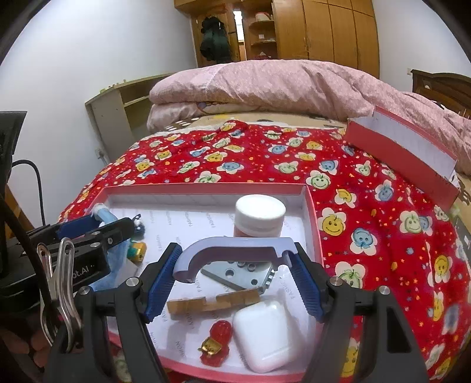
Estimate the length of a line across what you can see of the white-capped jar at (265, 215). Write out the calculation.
True size ≈ 3.8 cm
Opposite edges: (234, 215), (284, 216)
Apparent size = sqrt((284 - 234)^2 + (216 - 215)^2) = 50 px
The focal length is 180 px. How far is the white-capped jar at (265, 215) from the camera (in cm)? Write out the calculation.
Distance = focal length * true size / apparent size = 180 * 3.8 / 50 = 13.7 cm
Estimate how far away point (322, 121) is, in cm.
49.9
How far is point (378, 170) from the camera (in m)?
0.226
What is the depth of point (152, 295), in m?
0.065
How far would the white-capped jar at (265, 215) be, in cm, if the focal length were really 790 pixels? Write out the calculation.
Distance = focal length * true size / apparent size = 790 * 3.8 / 50 = 60.0 cm
